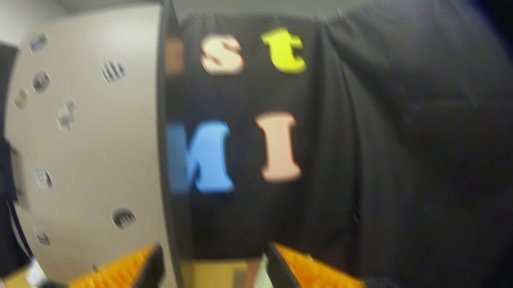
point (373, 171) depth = 29.7in
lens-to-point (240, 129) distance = 33.7in
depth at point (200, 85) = 32.4in
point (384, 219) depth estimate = 26.4in
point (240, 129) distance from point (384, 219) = 28.0in
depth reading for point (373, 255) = 25.4in
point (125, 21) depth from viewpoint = 11.7in
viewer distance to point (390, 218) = 25.6in
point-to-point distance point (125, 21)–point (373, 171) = 36.8in
